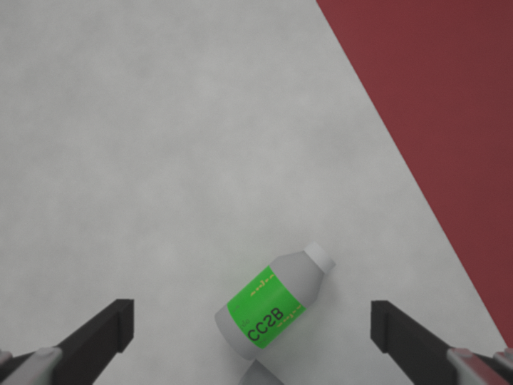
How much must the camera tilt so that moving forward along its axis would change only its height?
about 14°
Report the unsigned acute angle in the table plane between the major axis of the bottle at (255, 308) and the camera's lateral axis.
about 42°
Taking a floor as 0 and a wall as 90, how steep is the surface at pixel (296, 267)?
about 35°
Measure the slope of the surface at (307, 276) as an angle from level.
about 32°
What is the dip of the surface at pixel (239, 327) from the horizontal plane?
about 5°
